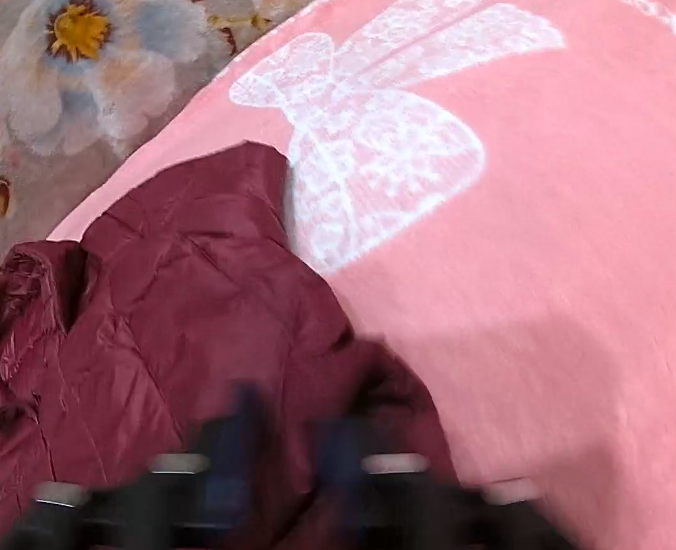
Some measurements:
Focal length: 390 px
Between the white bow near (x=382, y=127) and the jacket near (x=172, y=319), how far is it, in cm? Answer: 14.5 cm.
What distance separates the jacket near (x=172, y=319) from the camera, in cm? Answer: 15.7 cm.
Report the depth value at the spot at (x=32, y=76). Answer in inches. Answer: 9.6 in.
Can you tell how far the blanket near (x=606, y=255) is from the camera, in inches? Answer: 4.5 in.
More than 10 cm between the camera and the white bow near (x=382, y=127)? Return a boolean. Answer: True
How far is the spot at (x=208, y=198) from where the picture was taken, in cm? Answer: 19.0 cm.
